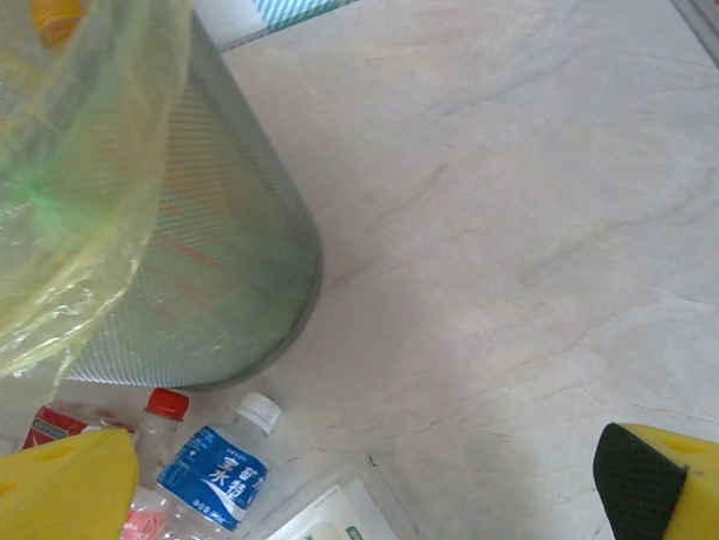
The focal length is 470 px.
Question: Less than 0.7 m between the lens and point x=527, y=473?
A) Yes
B) No
Answer: A) Yes

Question: depth of point x=216, y=372
A) 0.348 m
B) 1.130 m
C) 0.627 m
Answer: A) 0.348 m

Question: Which is closer to where the photo was taken from, point x=340, y=116 or point x=392, y=265?
A) point x=392, y=265
B) point x=340, y=116
Answer: A) point x=392, y=265

Question: Which of point x=704, y=63 and point x=194, y=212 is at the front, depth-wise?
A) point x=704, y=63
B) point x=194, y=212
Answer: B) point x=194, y=212

